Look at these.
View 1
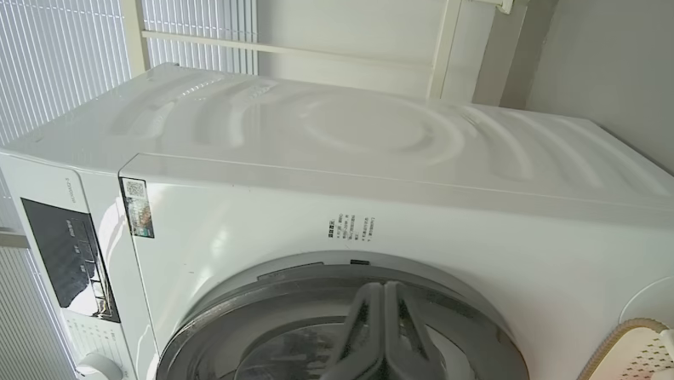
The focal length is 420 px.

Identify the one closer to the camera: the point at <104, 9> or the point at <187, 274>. point at <187, 274>
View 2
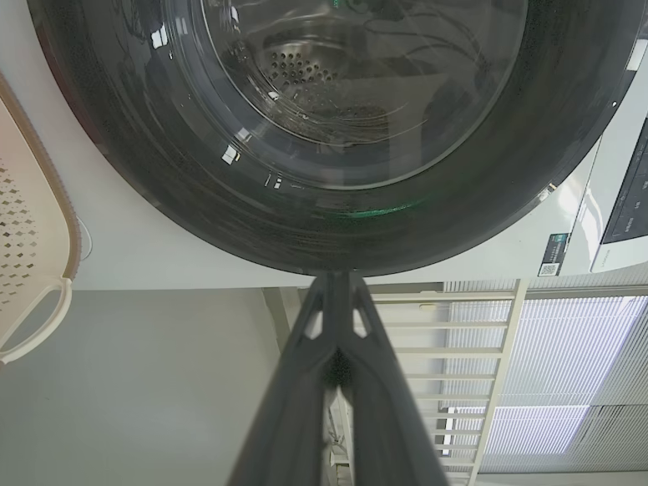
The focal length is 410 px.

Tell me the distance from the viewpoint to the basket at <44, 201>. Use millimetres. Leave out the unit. 474
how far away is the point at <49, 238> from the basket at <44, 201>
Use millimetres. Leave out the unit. 45
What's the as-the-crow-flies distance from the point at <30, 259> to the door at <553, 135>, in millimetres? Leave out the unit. 581
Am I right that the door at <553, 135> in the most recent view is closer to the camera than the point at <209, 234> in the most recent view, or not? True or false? true
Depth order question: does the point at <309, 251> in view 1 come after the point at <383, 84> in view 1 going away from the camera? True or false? false
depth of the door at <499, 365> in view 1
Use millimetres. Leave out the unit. 470
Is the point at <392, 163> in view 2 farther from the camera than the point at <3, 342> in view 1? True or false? false
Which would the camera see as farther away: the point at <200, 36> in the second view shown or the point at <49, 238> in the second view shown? point at <49, 238> in the second view shown
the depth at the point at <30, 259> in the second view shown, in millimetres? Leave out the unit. 482
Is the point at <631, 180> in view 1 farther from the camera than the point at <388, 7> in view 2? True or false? true
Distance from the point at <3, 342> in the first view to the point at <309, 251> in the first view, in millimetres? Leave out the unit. 1902
